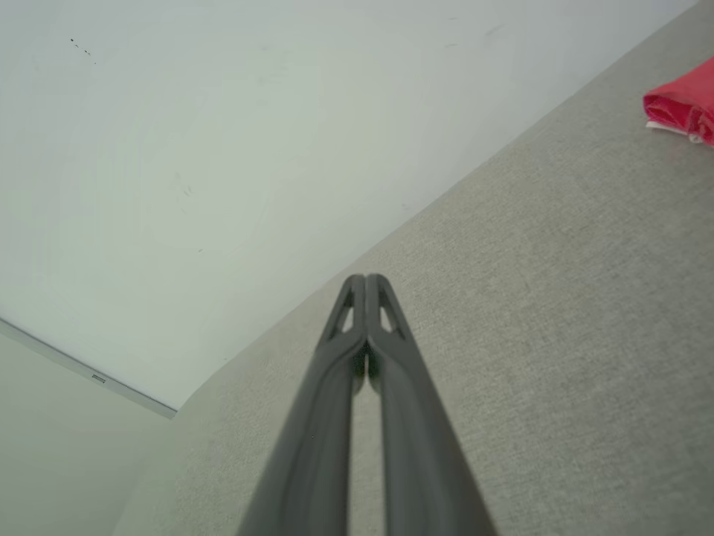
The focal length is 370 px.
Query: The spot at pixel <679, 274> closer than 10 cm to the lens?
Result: no
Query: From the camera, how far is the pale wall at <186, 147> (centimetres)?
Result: Roughly 64.8 cm from the viewpoint.
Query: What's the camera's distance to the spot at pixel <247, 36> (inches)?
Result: I'd estimate 21.2 in.
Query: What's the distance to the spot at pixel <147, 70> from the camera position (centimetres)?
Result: Its depth is about 57.9 cm.
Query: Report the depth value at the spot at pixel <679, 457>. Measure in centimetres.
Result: The camera is 13.7 cm from the spot at pixel <679, 457>.
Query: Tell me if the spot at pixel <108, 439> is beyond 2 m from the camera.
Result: no
